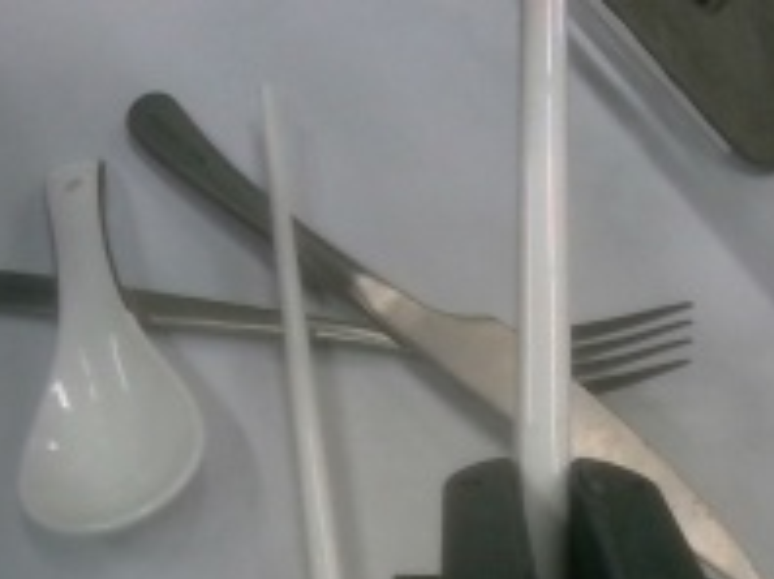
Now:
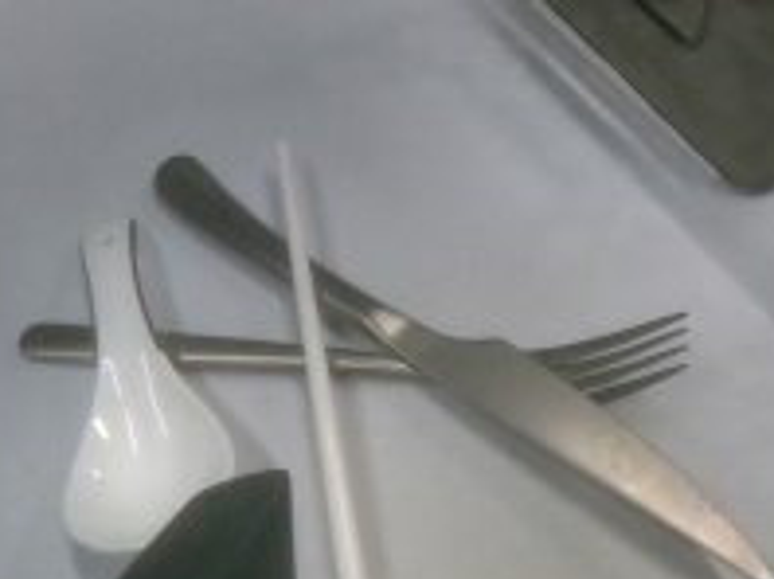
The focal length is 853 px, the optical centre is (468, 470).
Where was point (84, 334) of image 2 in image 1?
[45, 286]
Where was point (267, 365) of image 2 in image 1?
[242, 332]
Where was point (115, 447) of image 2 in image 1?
[75, 416]
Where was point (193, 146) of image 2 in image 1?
[170, 84]
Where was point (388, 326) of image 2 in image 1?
[376, 297]
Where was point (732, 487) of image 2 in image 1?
[727, 487]
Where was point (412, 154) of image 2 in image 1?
[406, 106]
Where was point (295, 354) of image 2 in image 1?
[272, 320]
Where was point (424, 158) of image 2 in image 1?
[418, 111]
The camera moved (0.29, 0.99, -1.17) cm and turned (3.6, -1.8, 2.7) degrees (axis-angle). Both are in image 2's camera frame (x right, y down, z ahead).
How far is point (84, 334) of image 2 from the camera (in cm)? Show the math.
Match in image 1: (45, 286)
Lens distortion: small
Corrected for the turn = (45, 286) rotated by (-3.6, 1.8, -2.7) degrees = (75, 363)
Shift in y = 363 - 334 = 29 px
Pixels from centre = 363 - 470 = -107 px
Depth = (focal length * move down - pixels from centre * move ahead) / shift = (853 * 0.99 - (-107) * (-1.17)) / 29 = (844.47 - 125.19) / 29 = 719.28 / 29 = 24.8 cm
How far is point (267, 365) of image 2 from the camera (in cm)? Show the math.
Match in image 1: (242, 332)
Lens distortion: small
Corrected for the turn = (242, 332) rotated by (-3.6, 1.8, -2.7) degrees = (267, 397)
Shift in y = 397 - 365 = 32 px
Pixels from centre = 397 - 470 = -73 px
Depth = (focal length * move down - pixels from centre * move ahead) / shift = (853 * 0.99 - (-73) * (-1.17)) / 32 = (844.47 - 85.41) / 32 = 759.06 / 32 = 23.7 cm
